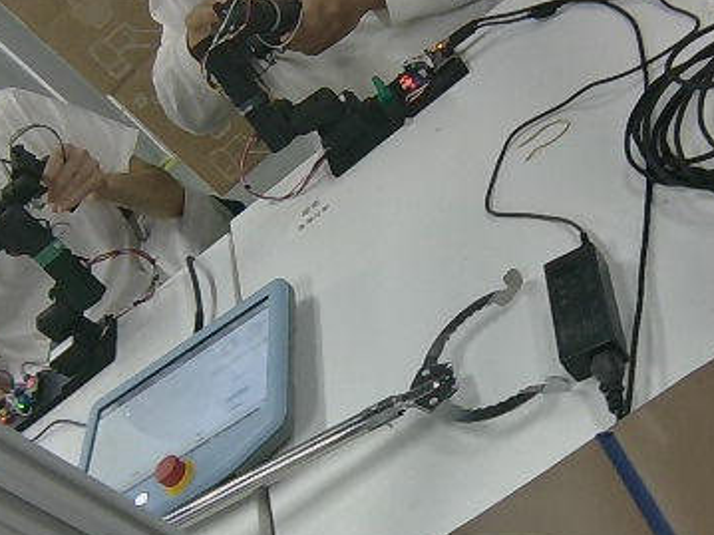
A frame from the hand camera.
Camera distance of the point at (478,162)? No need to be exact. Close to 94 cm.
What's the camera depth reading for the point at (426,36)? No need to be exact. That's 127 cm.
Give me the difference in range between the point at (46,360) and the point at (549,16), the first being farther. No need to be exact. Just about 25 cm.
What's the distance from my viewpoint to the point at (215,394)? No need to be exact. 92 cm from the camera.
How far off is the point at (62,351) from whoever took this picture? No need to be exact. 119 cm.
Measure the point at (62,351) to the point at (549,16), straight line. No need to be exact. They're about 71 cm apart.
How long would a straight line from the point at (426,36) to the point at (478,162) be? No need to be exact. They're about 39 cm apart.
